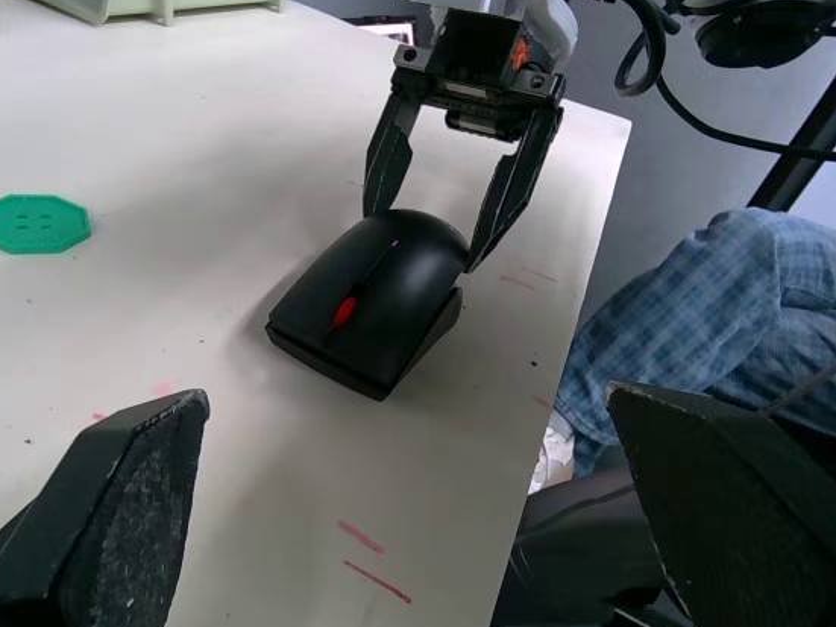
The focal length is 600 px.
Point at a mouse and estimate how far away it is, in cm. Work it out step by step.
Pixel: (380, 296)
Opposite edges: (326, 250), (429, 347)
Apparent span = √((429 - 326)² + (347 - 250)²) = 141 px
Actual span ≈ 6.0 cm
Distance = focal length × actual span / apparent span = 600 × 6.0 / 141 = 25.5 cm
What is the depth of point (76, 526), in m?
0.061
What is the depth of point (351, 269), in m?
0.249
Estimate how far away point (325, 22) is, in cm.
74.0
